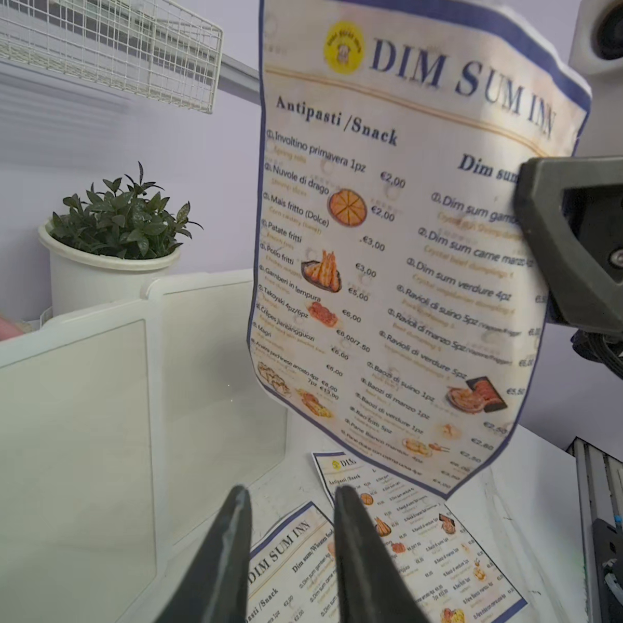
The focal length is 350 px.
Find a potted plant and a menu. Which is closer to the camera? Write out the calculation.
Potted plant: pixel (110, 243), depth ~ 41.9 cm
Menu: pixel (415, 96), depth ~ 10.8 cm
Compare the depths: 10.8 < 41.9
Closer: menu
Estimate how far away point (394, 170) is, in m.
0.12
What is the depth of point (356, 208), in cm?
13.2
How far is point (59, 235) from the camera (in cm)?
42.9
